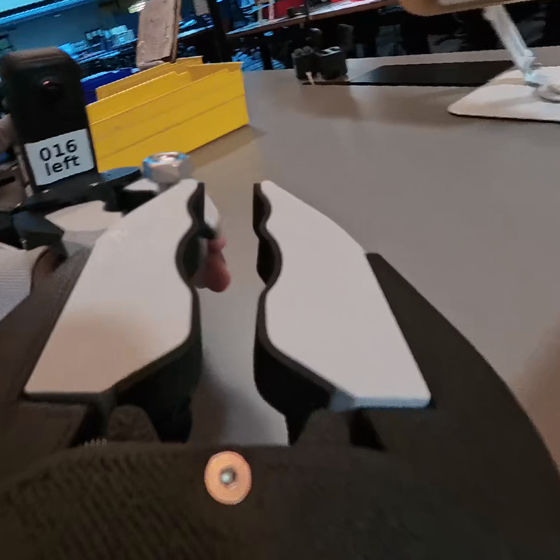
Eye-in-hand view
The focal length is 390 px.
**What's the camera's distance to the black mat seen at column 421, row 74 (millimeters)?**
638 mm

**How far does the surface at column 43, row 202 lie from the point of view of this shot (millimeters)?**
202 mm

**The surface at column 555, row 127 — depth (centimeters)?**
40 cm

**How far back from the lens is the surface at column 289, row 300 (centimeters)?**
9 cm

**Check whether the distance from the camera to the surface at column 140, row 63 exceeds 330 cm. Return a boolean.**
false

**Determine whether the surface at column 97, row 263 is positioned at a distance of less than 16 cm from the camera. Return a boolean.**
true

